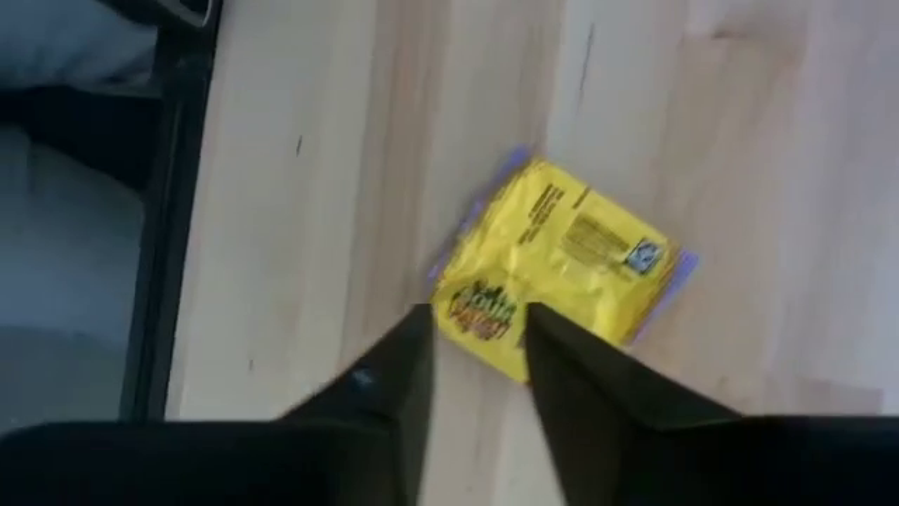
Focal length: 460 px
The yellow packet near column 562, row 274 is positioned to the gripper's right.
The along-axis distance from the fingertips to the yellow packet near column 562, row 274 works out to 0.058 m.
